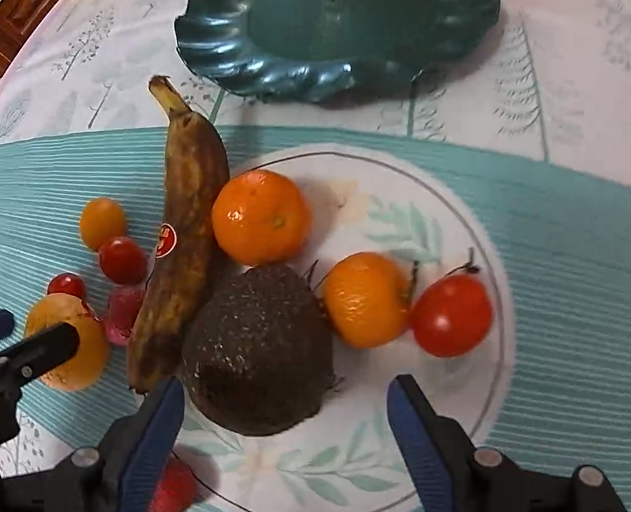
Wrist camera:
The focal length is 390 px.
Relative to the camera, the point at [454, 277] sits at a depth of 15.5 cm.
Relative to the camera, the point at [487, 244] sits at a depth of 17.8 cm.
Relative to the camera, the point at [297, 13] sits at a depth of 25.1 cm.
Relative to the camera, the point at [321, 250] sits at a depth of 19.5 cm.
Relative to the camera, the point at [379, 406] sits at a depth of 16.5 cm.
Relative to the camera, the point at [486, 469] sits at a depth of 6.9 cm.
